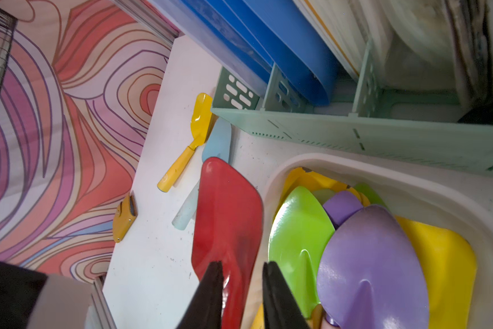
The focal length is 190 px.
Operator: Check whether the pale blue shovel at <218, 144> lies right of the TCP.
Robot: no
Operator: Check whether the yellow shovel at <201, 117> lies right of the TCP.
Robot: no
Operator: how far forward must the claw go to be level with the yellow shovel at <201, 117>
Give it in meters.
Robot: 0.304m ahead.
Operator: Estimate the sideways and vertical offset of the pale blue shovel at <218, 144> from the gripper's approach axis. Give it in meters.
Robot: It's 0.051m to the left and 0.033m down in the gripper's frame.
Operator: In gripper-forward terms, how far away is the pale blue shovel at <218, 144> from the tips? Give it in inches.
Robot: The pale blue shovel at <218, 144>: 10.0in.
